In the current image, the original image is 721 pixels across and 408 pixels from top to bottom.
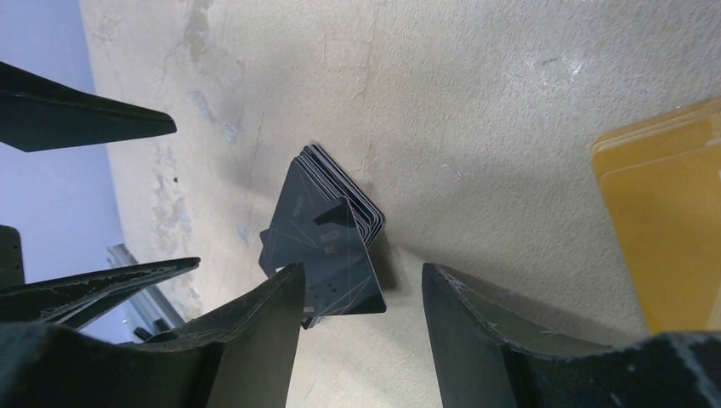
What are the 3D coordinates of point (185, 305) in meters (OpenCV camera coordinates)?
(-0.198, 0.105, 0.401)

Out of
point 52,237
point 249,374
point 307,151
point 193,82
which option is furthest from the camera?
point 52,237

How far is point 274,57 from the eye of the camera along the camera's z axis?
189mm

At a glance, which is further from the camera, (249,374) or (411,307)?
(411,307)

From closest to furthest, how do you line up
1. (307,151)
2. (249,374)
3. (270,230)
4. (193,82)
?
(249,374), (307,151), (270,230), (193,82)

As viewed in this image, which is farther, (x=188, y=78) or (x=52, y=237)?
(x=52, y=237)

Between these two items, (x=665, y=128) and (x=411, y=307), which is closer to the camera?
(x=665, y=128)

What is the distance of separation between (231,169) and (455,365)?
0.677 ft

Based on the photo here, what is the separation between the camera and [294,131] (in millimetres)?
192

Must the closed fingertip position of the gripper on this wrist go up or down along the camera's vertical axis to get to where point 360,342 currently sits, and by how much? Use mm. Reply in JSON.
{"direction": "down", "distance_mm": 45}

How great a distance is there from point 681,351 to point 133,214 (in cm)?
53.4

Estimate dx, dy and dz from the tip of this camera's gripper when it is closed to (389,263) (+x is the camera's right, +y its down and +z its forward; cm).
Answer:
(1.2, -0.2, 1.9)

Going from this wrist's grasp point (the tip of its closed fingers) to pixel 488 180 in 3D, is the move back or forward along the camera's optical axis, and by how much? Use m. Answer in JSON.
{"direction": "back", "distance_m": 0.023}

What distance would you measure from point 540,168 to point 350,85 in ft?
0.28

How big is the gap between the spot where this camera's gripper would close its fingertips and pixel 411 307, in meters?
0.03

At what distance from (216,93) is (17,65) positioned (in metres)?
0.39

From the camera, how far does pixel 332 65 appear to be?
16.3cm

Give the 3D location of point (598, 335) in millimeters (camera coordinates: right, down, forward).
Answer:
(71, 39, 113)

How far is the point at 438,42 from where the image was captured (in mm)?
126

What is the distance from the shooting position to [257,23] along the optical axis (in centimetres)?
19.2

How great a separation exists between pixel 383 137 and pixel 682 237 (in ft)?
0.33

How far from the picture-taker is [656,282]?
90 millimetres

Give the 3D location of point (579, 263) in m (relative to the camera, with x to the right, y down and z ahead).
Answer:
(0.064, 0.016, 0.111)

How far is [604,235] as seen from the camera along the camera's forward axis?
0.10 metres

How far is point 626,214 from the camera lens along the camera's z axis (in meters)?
0.09

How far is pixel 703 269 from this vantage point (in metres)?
0.08

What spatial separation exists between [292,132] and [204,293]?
0.23 metres
